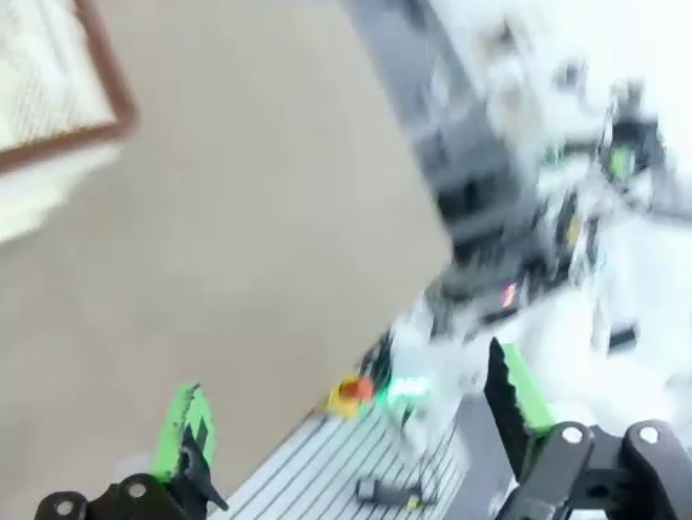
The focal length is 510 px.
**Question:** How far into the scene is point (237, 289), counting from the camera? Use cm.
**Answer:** approximately 60.7cm

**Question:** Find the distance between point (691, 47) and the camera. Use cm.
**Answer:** approximately 287.4cm

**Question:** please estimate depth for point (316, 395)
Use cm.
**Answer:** approximately 66.9cm

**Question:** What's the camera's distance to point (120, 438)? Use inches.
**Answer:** approximately 17.3in

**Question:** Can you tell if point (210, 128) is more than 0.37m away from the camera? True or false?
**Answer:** true

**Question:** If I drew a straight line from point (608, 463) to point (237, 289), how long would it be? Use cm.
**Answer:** approximately 54.8cm

